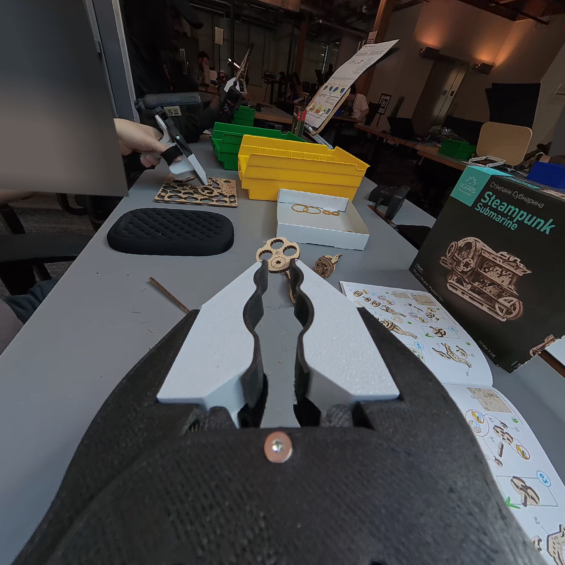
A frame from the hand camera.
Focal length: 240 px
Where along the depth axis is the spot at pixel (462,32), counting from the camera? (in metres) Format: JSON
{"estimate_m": 4.73}
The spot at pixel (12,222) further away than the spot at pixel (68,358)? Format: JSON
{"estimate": true}
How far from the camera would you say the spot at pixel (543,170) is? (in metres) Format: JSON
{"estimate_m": 1.47}
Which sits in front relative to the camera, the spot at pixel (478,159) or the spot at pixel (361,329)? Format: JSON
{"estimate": "spot at pixel (361,329)"}
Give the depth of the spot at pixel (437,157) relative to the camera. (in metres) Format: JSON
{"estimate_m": 1.79}
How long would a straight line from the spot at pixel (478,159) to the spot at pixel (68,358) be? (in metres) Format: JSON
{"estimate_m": 2.45}
